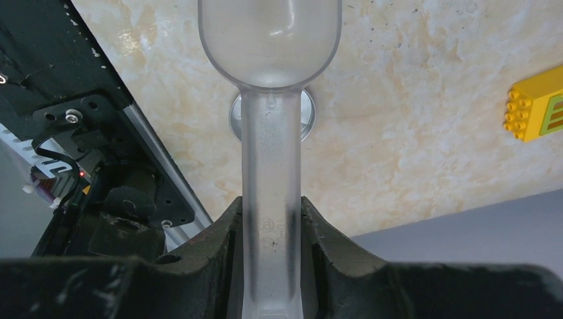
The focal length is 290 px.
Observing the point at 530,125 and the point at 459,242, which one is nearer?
the point at 530,125

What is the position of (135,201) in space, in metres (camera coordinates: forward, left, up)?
(0.266, 0.136, -0.037)

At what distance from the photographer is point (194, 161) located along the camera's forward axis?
1.056 feet

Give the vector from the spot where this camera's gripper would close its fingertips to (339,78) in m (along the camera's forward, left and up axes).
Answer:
(0.126, -0.059, 0.100)

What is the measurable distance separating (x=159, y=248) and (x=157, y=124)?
0.400 ft

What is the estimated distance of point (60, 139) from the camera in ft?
0.89

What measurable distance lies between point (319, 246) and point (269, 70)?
0.07 m

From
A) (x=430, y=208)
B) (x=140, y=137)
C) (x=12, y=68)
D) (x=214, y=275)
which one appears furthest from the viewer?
(x=430, y=208)

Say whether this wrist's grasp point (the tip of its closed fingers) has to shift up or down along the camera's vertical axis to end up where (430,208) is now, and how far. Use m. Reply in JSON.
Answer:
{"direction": "down", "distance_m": 0.053}

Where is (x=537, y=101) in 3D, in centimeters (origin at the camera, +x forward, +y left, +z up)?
(28.5, -25.6, 6.0)

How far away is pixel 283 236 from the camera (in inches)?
4.73

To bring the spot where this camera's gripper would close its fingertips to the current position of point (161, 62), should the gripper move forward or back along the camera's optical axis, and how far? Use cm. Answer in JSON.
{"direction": "forward", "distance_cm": 9.4}

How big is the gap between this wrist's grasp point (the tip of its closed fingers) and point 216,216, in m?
0.27

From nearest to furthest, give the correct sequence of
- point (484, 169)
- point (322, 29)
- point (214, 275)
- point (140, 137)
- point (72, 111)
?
point (214, 275), point (322, 29), point (72, 111), point (140, 137), point (484, 169)

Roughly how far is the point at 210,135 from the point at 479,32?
275 mm

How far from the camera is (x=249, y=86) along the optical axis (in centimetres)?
11.1

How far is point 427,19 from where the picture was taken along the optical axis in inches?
9.70

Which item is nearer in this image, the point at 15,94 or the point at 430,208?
the point at 15,94

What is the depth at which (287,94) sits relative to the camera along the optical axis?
0.11m

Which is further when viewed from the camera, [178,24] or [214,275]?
[178,24]

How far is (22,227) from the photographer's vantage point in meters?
0.35

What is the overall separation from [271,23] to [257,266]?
94 millimetres

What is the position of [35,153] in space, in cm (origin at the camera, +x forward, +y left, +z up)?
(28.2, 24.5, 0.8)

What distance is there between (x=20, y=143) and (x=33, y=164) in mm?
30

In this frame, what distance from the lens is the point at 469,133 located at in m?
0.35

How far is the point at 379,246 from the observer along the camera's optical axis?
50.0 centimetres

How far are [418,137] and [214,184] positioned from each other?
252mm
